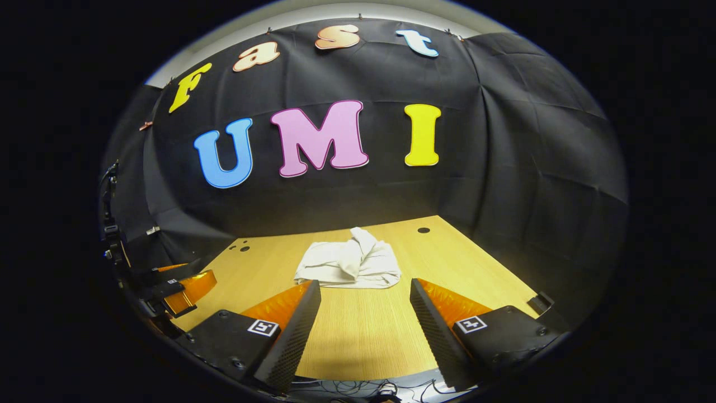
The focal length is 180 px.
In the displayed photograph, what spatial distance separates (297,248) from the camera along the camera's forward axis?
701 millimetres

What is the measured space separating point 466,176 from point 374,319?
80.7 centimetres

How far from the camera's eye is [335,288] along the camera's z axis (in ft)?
1.507

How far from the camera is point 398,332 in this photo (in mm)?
284

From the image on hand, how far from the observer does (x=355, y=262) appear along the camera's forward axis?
46.0cm

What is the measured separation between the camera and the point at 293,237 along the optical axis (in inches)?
31.67

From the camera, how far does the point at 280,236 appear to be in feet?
2.697

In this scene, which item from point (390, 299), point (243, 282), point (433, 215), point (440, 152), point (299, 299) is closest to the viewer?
point (299, 299)

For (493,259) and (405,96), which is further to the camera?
(405,96)

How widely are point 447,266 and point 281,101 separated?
870 millimetres

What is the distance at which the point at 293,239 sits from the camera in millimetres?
785

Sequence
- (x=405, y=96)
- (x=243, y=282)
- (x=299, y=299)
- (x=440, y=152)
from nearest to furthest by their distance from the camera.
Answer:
1. (x=299, y=299)
2. (x=243, y=282)
3. (x=405, y=96)
4. (x=440, y=152)

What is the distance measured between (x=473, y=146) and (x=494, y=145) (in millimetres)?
121

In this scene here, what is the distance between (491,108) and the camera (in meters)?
0.582

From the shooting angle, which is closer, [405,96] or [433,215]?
[405,96]

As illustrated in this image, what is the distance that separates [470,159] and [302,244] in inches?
35.73

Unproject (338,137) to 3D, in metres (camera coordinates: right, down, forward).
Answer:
(-0.078, -0.297, 0.636)

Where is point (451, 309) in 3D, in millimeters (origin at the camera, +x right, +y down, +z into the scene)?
(59, 75, 86)

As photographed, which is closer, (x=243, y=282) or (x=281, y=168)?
(x=243, y=282)

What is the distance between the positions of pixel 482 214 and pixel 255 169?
42.52 inches

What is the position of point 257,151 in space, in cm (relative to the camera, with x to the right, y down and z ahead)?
(-40.0, -24.6, 59.7)

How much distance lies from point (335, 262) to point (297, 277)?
0.415ft

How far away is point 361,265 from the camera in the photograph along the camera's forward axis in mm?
535
